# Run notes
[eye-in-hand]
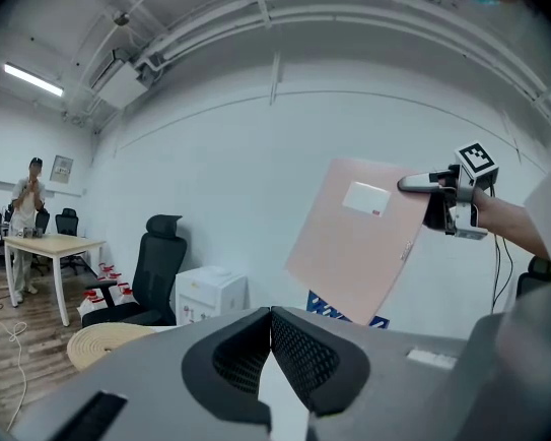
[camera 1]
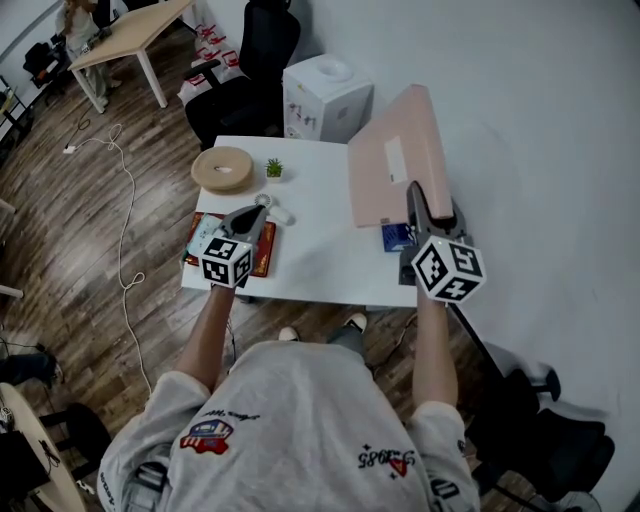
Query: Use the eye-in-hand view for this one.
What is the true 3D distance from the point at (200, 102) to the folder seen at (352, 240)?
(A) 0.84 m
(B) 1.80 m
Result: B
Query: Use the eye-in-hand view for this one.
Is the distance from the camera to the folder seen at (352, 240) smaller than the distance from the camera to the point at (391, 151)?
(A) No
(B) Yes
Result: B
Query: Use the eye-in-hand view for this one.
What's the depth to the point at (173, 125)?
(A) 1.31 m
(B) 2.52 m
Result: A
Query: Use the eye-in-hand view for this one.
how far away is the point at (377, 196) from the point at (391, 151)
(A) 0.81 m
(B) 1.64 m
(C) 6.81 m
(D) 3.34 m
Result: A
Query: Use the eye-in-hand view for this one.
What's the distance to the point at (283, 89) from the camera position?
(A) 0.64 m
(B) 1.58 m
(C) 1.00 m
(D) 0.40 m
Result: C
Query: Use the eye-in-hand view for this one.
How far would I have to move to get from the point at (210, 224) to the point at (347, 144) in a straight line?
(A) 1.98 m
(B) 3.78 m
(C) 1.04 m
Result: C
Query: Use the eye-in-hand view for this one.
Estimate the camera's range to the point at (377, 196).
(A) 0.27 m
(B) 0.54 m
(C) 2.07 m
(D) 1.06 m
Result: A
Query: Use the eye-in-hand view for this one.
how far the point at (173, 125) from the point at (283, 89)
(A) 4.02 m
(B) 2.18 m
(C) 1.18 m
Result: C
